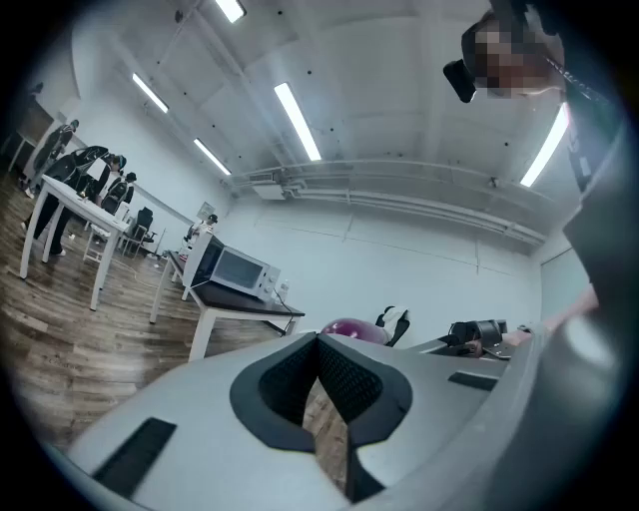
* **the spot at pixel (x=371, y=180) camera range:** 2.79 m
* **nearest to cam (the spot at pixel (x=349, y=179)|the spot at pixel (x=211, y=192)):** the spot at pixel (x=349, y=179)
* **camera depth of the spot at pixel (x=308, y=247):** 3.02 m
